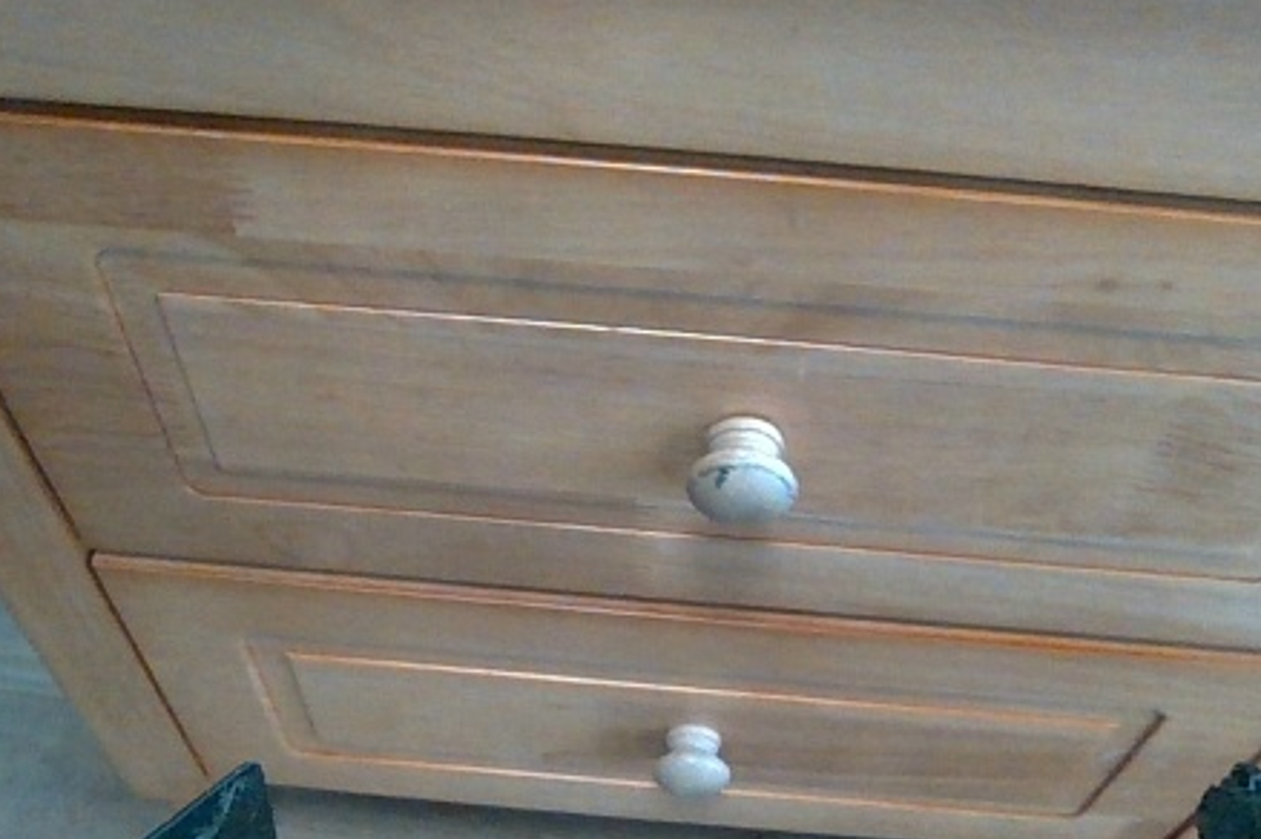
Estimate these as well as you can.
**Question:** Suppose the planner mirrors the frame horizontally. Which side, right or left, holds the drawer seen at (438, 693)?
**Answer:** right

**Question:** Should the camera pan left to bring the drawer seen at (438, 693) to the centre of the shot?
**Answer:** yes

